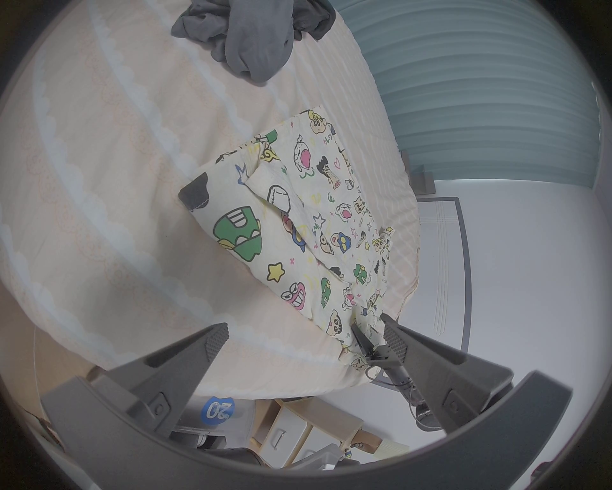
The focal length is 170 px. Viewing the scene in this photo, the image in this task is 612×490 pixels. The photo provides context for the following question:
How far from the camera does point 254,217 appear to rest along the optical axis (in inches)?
5.30

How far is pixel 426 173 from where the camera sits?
53.45 inches

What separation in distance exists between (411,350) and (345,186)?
295mm

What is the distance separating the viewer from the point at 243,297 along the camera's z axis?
0.502 ft

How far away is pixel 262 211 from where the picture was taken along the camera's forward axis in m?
0.141

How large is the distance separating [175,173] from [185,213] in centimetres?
3.3

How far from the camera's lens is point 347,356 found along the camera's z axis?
1.152 ft

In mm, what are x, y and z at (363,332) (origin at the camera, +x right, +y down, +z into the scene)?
(135, 202, 343)

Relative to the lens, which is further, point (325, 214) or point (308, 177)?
point (325, 214)

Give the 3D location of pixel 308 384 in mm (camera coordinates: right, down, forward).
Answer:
(5, 256, 249)

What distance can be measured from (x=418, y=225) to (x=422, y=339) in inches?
41.63

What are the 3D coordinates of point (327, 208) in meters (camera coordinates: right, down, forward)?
(0.035, -0.060, 0.266)

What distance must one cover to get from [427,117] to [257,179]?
5.415 feet

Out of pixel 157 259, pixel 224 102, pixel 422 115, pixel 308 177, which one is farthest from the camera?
pixel 422 115

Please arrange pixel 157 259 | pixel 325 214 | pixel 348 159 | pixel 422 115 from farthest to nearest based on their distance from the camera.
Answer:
pixel 422 115
pixel 348 159
pixel 325 214
pixel 157 259

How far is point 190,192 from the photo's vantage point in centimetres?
9.6

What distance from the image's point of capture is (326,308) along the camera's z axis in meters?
0.260

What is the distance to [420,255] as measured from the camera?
3.340ft

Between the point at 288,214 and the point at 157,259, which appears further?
the point at 288,214

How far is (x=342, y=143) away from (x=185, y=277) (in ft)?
1.177

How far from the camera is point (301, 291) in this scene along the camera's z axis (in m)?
0.204

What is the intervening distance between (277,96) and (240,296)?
0.250m

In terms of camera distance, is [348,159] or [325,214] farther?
[348,159]
